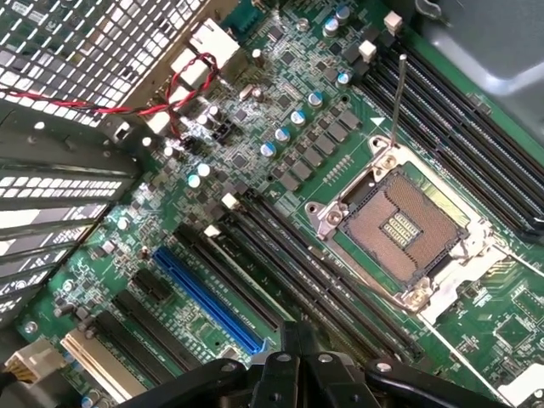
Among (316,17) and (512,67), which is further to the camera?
(316,17)

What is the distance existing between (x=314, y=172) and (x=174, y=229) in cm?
9.7

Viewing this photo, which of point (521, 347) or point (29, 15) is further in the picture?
point (521, 347)

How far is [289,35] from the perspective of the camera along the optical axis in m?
0.206

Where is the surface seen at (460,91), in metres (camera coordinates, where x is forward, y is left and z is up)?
(0.192, -0.110, 0.068)

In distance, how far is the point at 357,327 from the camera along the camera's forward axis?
209 mm

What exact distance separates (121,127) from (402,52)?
17.0cm

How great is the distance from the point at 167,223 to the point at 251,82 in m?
0.105

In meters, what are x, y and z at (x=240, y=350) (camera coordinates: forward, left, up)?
(0.218, 0.020, -0.093)

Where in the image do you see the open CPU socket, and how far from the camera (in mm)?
(404, 226), 204 mm

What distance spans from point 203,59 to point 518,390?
0.748ft

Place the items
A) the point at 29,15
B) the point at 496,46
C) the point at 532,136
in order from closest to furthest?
the point at 29,15
the point at 496,46
the point at 532,136

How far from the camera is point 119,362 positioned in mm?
224

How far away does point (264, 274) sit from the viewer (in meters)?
0.203

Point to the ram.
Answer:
(246, 273)

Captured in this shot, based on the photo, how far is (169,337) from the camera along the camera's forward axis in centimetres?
22.0

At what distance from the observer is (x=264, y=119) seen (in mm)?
210

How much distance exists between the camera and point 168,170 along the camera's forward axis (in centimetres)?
21.7

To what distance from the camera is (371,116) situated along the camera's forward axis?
0.203 meters
